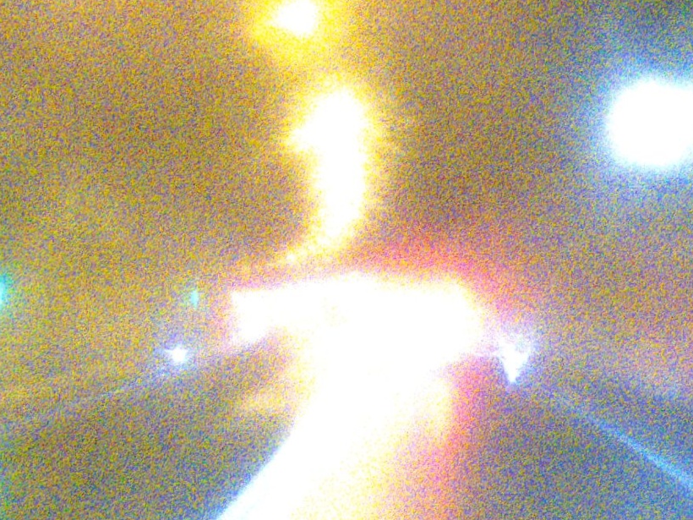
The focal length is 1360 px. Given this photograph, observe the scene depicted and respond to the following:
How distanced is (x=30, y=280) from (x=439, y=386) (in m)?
10.1

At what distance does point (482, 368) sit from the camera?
2932cm

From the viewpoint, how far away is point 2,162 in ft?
70.0

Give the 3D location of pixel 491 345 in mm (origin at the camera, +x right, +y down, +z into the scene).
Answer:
(3115, 1746, 29107)

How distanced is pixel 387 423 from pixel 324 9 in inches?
503

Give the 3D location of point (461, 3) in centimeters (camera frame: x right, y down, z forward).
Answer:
(141, -297, 1665)

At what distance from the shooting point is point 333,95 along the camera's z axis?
78.5 ft

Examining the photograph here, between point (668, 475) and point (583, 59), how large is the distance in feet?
37.5

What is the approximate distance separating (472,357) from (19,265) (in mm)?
10608

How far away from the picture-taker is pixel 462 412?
95.7 feet

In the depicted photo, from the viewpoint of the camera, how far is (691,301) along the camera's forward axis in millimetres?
19696

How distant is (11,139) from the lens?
69.7 ft

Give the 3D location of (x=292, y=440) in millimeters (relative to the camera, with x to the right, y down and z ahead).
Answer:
(-569, 1836, 14669)

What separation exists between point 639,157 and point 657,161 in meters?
0.29

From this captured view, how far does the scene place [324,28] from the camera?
18.4 m

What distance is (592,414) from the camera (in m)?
18.3

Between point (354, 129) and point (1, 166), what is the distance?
9.95m

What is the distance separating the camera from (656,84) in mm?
19724
